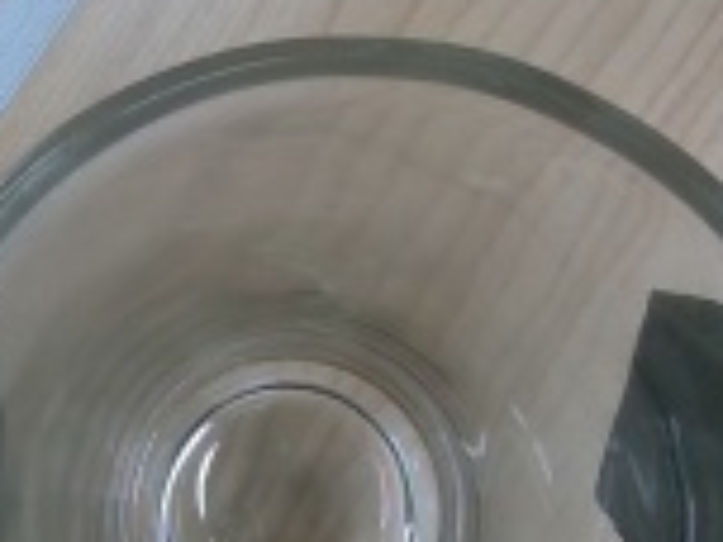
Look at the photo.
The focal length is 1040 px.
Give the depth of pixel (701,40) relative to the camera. 22.4 cm
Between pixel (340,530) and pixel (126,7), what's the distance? 11.7 cm
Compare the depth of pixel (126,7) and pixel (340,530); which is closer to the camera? Pixel (340,530)
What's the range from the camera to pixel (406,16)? 21.9 cm
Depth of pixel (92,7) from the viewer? 21.3 cm
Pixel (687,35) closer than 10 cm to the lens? No
